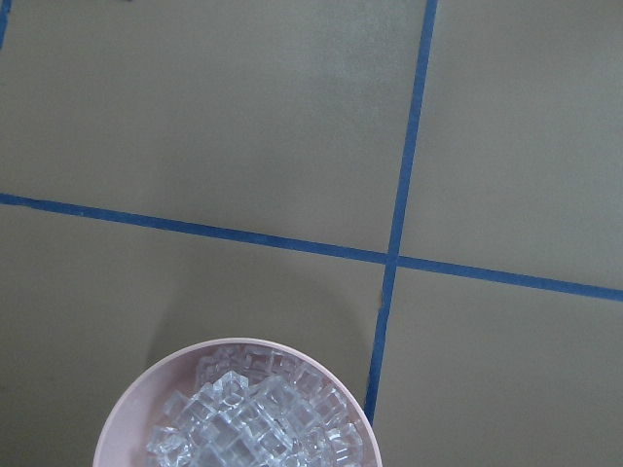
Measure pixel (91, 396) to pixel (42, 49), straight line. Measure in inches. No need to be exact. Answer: 13 inches
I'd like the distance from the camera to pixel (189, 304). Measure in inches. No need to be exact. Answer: 16 inches
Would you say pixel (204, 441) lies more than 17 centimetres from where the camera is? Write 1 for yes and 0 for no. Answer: 1
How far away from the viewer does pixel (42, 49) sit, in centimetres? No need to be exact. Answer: 43 centimetres
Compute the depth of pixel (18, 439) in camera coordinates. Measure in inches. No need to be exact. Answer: 16 inches
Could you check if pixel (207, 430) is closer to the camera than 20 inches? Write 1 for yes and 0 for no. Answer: 1
